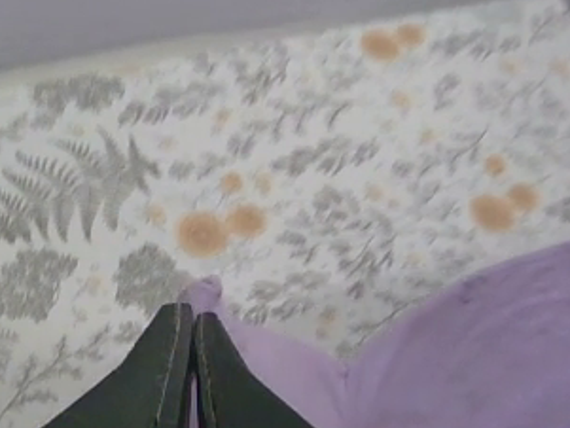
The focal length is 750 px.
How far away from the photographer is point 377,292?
1.994 ft

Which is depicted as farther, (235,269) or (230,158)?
(230,158)

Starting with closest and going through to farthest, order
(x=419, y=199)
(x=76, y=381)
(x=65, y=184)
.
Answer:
(x=76, y=381) → (x=65, y=184) → (x=419, y=199)

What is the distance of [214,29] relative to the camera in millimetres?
727

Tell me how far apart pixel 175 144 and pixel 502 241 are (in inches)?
11.62

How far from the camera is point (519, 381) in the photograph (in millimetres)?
432

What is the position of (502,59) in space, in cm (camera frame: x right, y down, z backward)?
(21.9, -15.6, -79.0)

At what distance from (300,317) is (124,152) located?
199 millimetres

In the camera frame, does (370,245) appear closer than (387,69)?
Yes

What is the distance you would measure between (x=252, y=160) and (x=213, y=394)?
0.55 meters

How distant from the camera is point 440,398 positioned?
41.9cm

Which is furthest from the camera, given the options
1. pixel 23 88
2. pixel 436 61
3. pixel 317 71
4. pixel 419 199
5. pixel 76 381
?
pixel 436 61

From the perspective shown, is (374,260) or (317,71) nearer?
(374,260)

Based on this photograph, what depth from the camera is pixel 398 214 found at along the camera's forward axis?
2.145ft

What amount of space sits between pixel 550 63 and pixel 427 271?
1.011 feet

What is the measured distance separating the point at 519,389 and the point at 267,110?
344 mm

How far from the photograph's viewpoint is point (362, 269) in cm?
61.5

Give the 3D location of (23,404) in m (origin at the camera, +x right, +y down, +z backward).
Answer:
(-0.178, 0.130, -0.487)

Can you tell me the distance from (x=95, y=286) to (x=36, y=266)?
0.154ft

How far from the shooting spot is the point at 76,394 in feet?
1.64

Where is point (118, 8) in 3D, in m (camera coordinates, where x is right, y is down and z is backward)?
(-0.147, -0.181, -0.647)

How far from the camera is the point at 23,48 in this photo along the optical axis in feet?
2.08

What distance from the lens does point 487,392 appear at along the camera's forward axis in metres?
0.43
